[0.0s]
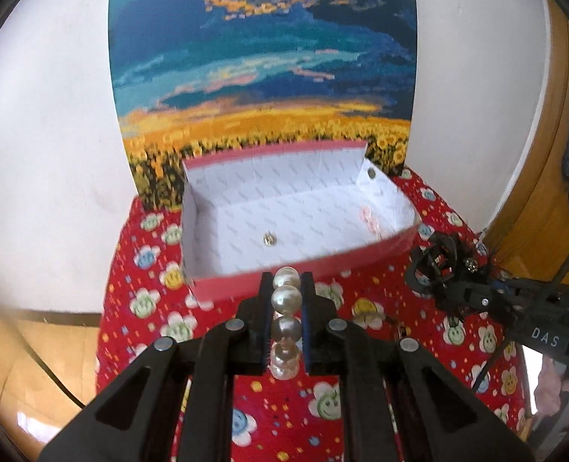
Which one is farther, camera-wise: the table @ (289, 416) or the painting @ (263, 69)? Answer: The painting
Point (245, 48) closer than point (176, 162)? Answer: Yep
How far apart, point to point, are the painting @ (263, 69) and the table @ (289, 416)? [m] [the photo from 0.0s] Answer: 0.395 m
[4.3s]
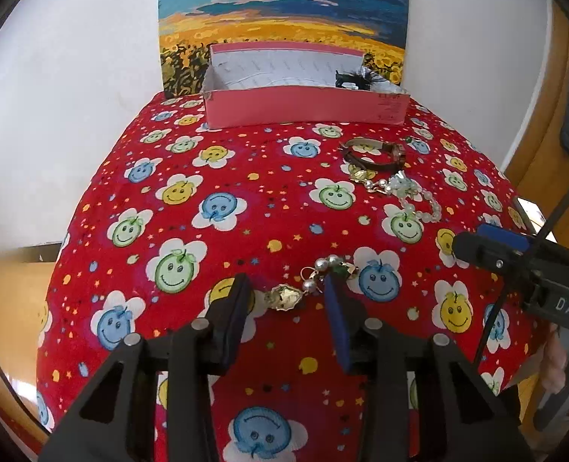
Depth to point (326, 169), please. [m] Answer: 0.201 m
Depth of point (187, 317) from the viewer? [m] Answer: 0.112 m
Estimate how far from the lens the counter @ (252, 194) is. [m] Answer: 0.173 m
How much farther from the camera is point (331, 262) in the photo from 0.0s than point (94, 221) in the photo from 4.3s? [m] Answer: 0.082 m
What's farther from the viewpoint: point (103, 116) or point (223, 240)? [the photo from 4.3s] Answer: Point (103, 116)
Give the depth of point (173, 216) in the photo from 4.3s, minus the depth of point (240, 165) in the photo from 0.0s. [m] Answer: -0.150 m
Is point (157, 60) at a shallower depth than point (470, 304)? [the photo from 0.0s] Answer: Nope
